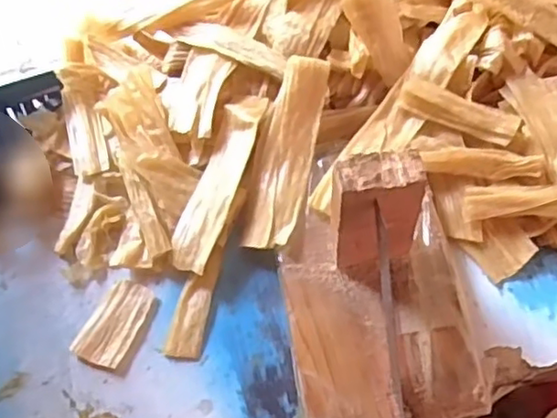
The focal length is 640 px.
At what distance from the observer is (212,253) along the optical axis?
33.4cm

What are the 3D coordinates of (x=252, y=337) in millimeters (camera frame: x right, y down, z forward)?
(-13, 67, 331)

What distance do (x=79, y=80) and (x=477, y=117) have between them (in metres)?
0.23

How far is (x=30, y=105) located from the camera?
0.38 metres

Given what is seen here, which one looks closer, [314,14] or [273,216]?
[273,216]

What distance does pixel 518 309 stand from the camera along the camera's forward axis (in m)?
0.34

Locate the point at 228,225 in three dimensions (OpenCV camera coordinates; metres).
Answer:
(-0.027, 0.009, 0.337)

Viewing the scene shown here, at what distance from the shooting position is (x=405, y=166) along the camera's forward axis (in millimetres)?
271

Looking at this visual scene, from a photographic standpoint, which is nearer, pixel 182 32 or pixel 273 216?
pixel 273 216

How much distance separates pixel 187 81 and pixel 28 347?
0.17 m

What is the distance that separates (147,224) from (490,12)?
0.22 metres

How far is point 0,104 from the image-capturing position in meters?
0.37

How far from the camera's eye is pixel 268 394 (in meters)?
0.32

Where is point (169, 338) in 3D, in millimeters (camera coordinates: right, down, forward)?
(-56, 67, 327)

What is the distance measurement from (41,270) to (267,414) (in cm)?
14.6

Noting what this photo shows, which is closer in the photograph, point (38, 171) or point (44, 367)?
point (44, 367)

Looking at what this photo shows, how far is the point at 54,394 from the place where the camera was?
0.32 m

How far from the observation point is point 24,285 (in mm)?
345

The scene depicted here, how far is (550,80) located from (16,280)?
1.027 ft

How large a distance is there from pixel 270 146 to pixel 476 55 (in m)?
0.12

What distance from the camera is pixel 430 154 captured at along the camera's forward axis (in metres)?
0.34
